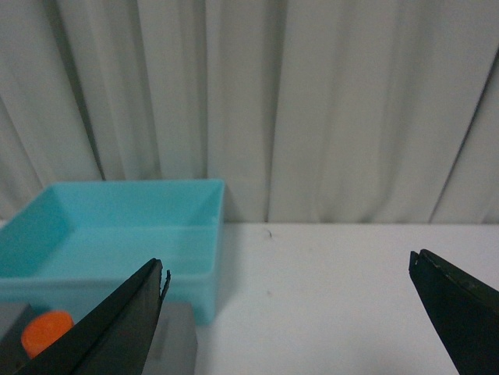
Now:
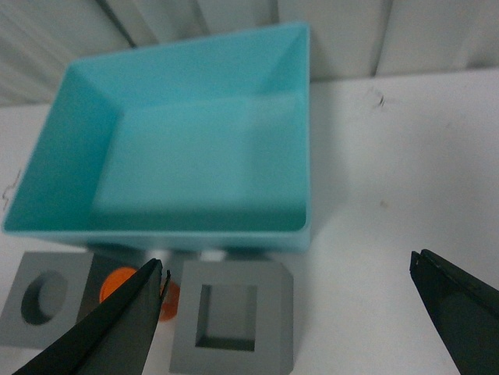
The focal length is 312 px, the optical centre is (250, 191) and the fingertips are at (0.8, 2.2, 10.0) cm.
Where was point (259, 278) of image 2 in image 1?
[172, 310]
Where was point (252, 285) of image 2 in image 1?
[166, 318]
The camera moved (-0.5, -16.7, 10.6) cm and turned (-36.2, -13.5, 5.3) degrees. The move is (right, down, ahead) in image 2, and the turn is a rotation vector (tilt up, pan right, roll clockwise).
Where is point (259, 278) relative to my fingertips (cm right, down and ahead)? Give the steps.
Same point in image 1: (172, 310)
Lens distortion: small
With the camera's turn undone = (172, 310) rotated by (36.2, 13.5, -5.3) degrees = (252, 107)
Parallax in y = 107 − 278 = -171 px
Pixels from centre = 107 − 191 = -84 px
Depth = (focal length × move down − pixels from centre × move ahead) / parallax = (312 × (-16.7) − (-84) × 10.6) / (-171) = (-5210.4 − (-890.4)) / (-171) = -4320 / (-171) = 25.3 cm
Right of the camera = (x − centre x) × depth / focal length = (259 − 250) × 25.3 / 312 = 0.7 cm
Down from the camera = (y − centre y) × depth / focal length = (278 − 191) × 25.3 / 312 = 7.1 cm
From the fingertips = (right, down, depth) − fingertips = (0.7, 7.1, 25.3) − (0.8, 2.2, 10.0) = (-0.1, 4.9, 15.3) cm
Between the fingers? no
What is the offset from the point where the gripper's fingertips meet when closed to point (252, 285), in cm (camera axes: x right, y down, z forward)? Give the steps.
Same point in image 1: (166, 318)
Lens distortion: small
With the camera's turn undone = (166, 318) rotated by (36.2, 13.5, -5.3) degrees = (248, 115)
Parallax in y = 115 − 285 = -170 px
Pixels from centre = 115 − 191 = -76 px
Depth = (focal length × move down − pixels from centre × move ahead) / parallax = (312 × (-16.7) − (-76) × 10.6) / (-170) = (-5210.4 − (-805.6)) / (-170) = -4404.8 / (-170) = 25.9 cm
Right of the camera = (x − centre x) × depth / focal length = (252 − 250) × 25.9 / 312 = 0.2 cm
Down from the camera = (y − centre y) × depth / focal length = (285 − 191) × 25.9 / 312 = 7.8 cm
From the fingertips = (right, down, depth) − fingertips = (0.2, 7.8, 25.9) − (0.8, 2.2, 10.0) = (-0.6, 5.6, 15.9) cm
Between the fingers? no
